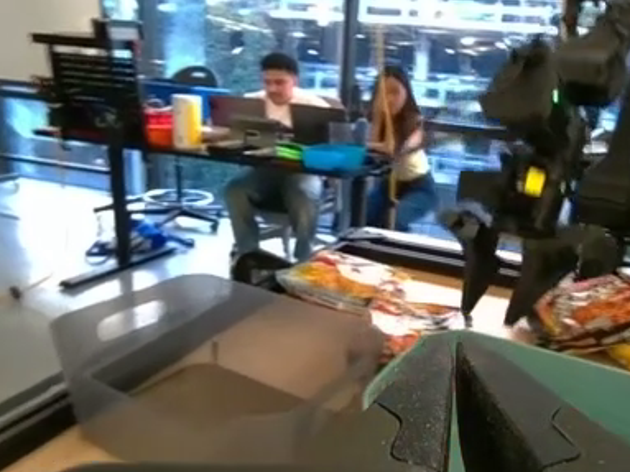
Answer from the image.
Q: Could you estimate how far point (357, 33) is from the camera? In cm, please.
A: 339.8 cm
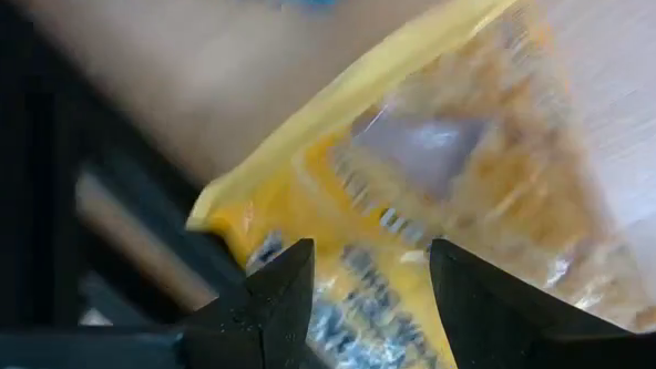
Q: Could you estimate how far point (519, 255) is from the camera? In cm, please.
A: 13.1 cm
